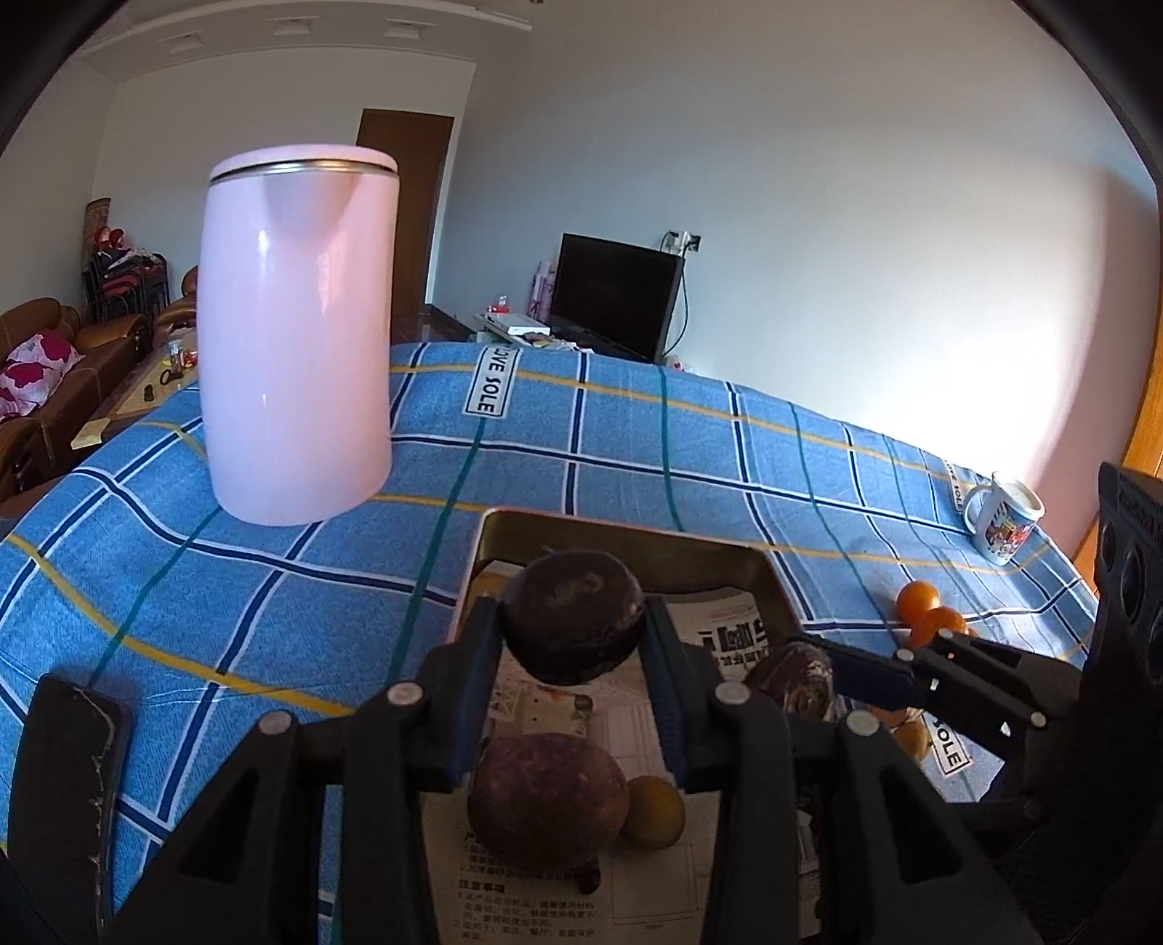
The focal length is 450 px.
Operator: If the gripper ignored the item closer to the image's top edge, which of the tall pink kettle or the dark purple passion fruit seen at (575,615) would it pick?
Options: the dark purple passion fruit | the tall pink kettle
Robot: the dark purple passion fruit
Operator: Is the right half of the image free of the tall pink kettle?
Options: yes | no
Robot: yes
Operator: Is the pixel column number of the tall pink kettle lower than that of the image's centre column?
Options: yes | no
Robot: yes
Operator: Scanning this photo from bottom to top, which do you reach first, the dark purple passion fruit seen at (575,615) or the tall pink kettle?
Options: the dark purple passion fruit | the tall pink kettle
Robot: the dark purple passion fruit
